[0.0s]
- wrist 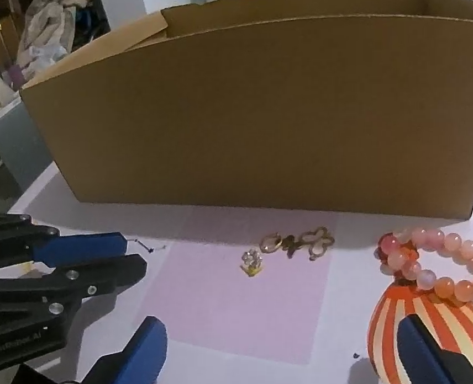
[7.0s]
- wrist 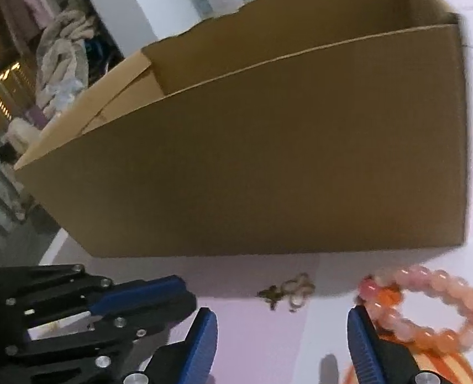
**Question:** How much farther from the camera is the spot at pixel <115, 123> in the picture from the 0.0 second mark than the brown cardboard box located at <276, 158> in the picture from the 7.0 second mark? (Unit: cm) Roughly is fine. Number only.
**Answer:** 6

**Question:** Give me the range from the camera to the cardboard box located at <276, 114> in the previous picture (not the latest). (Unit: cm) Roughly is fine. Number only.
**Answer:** 16

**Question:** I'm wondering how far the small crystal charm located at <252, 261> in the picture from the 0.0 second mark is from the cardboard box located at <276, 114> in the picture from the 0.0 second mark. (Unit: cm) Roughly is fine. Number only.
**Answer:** 8

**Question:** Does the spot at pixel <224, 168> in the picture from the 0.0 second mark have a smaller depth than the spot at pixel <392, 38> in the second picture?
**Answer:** No.

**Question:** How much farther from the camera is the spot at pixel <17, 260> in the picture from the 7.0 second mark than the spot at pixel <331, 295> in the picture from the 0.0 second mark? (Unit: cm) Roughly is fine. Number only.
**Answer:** 151

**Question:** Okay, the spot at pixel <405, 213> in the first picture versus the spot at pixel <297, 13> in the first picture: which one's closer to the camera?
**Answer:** spot at pixel <405, 213> in the first picture

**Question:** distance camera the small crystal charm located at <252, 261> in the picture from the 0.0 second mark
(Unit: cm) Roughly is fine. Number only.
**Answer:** 18

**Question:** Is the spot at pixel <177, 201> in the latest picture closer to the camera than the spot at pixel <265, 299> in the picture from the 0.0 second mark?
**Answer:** No.

